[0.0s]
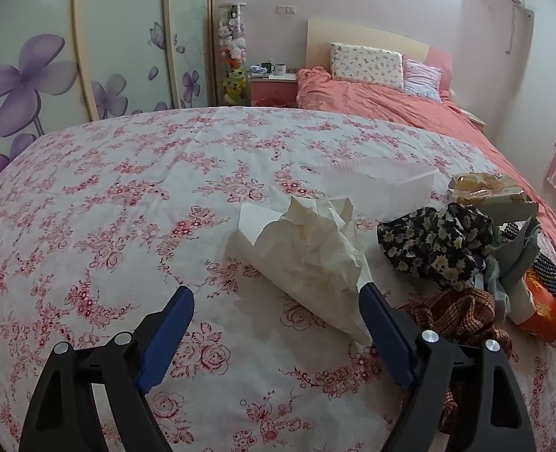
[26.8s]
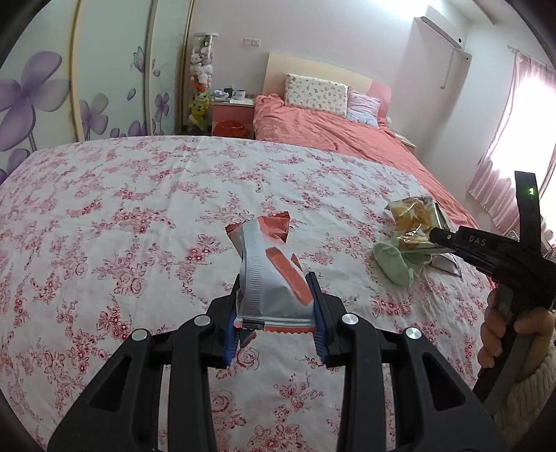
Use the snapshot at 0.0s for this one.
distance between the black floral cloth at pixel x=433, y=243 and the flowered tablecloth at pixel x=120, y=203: 0.275 m
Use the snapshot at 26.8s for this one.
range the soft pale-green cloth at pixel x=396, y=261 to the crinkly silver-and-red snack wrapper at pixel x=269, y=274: 0.189 m
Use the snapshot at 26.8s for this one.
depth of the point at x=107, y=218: 0.208 m
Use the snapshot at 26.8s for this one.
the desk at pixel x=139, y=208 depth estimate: 0.231 m
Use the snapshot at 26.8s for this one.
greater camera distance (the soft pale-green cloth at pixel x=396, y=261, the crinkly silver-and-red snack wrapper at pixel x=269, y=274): the soft pale-green cloth
